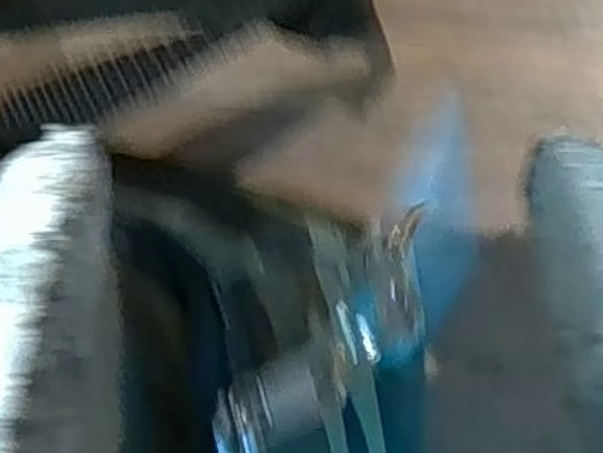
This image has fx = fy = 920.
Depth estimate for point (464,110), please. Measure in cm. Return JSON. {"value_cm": 30.0}
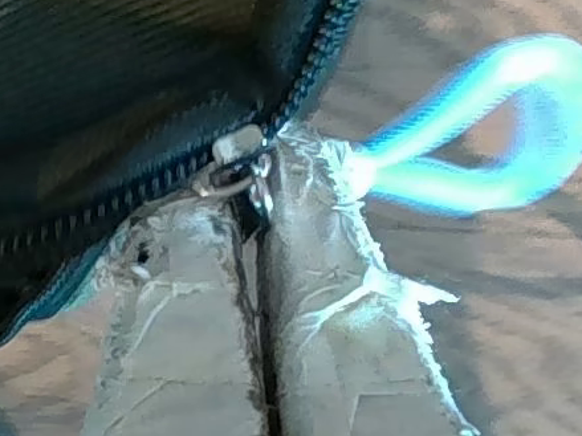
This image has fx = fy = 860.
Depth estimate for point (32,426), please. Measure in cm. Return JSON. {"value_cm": 41.7}
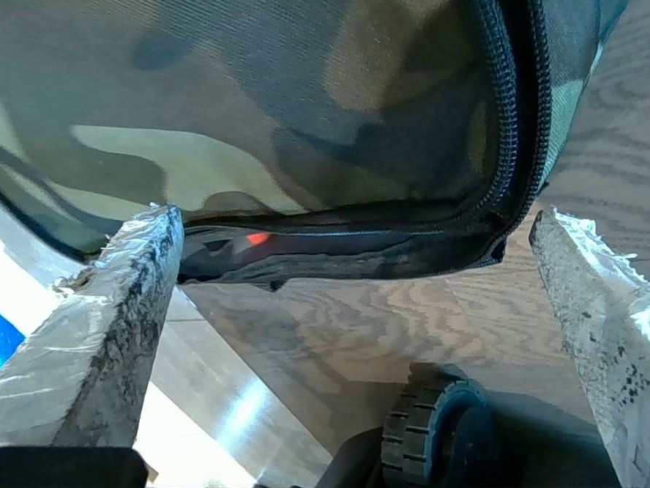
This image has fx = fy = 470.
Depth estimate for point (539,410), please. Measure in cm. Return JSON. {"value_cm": 47.1}
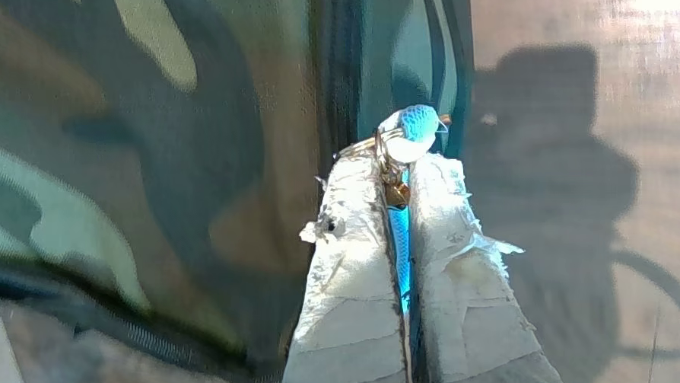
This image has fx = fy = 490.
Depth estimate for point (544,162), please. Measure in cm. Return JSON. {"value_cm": 27.2}
